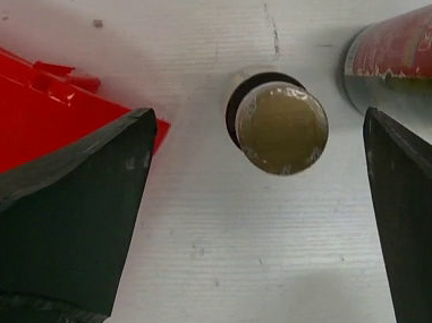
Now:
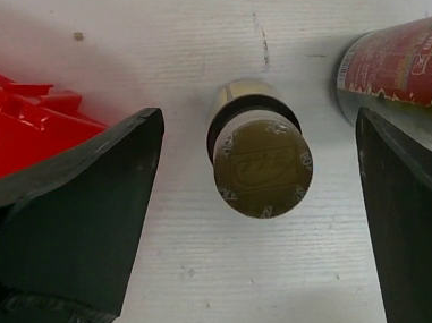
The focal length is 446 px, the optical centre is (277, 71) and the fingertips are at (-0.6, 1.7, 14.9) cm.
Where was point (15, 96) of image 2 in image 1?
[44, 75]
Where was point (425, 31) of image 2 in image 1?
[430, 12]
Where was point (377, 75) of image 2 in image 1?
[384, 56]
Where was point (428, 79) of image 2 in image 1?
out of view
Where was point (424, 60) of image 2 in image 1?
[430, 37]
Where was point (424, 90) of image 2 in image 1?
[430, 63]
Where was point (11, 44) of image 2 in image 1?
[34, 30]
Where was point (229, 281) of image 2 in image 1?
[238, 261]
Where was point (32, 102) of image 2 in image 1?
[60, 80]
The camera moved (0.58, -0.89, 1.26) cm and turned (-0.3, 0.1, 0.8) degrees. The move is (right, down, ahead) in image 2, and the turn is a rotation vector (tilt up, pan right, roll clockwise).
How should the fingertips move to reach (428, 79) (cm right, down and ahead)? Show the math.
Same point in image 1: out of view, so can't triangulate
Depth ≈ 13.7 cm
Right of the camera = (x - centre x) × depth / focal length = (428 - 277) × 13.7 / 446 = 4.6 cm
Down from the camera = (y - centre y) × depth / focal length = (79 - 71) × 13.7 / 446 = 0.2 cm
From the fingertips = (right, down, depth) - fingertips = (4.6, 0.2, 13.7) - (-0.6, 1.7, 14.9) = (5.2, -1.5, -1.2) cm
If I closed now, would that point be between the fingertips? no
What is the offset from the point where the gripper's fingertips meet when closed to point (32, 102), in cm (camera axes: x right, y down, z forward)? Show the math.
Same point in image 1: (60, 80)
Lens distortion: small
Without the rotation = (60, 80) rotated by (0.3, -0.1, -0.8) degrees = (59, 81)
Parallax in x = 59 - 32 = 27 px
Pixels from centre = 59 - 277 = -218 px
Depth = (focal length × move right - pixels from centre × move ahead) / parallax = (446 × 0.58 - (-218) × 1.26) / 27 = (258.68 - (-274.68)) / 27 = 533.36 / 27 = 19.8 cm
Right of the camera = (x - centre x) × depth / focal length = (32 - 277) × 19.8 / 446 = -10.9 cm
Down from the camera = (y - centre y) × depth / focal length = (102 - 71) × 19.8 / 446 = 1.4 cm
From the fingertips = (right, down, depth) - fingertips = (-10.9, 1.4, 19.8) - (-0.6, 1.7, 14.9) = (-10.3, -0.3, 4.9) cm
If I closed now, would that point be between the fingertips? no
